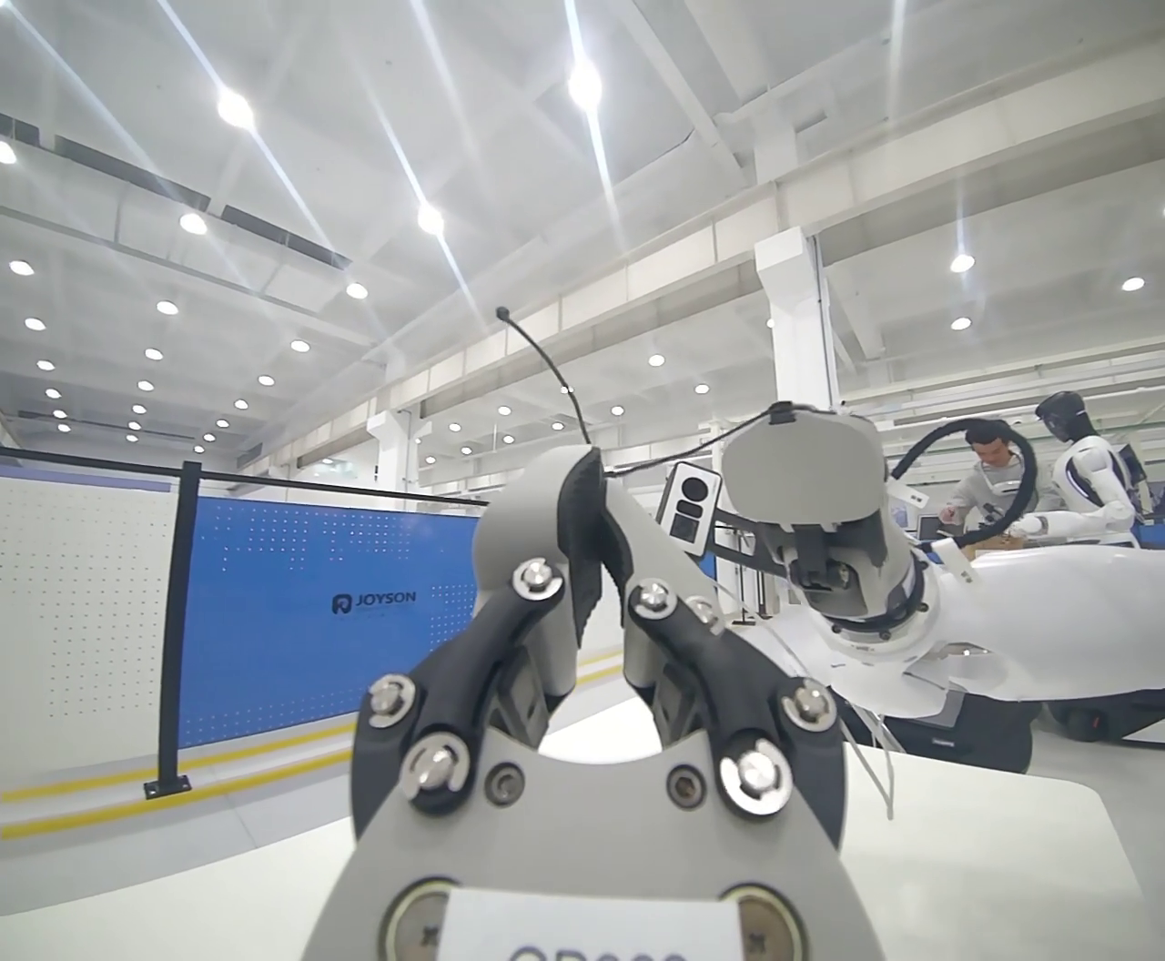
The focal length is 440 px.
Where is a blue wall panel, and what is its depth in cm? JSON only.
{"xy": [275, 581], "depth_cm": 170.2}
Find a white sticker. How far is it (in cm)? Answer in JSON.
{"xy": [590, 935], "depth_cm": 4.4}
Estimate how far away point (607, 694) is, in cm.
262.8
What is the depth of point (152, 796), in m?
1.318
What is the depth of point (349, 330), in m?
5.152
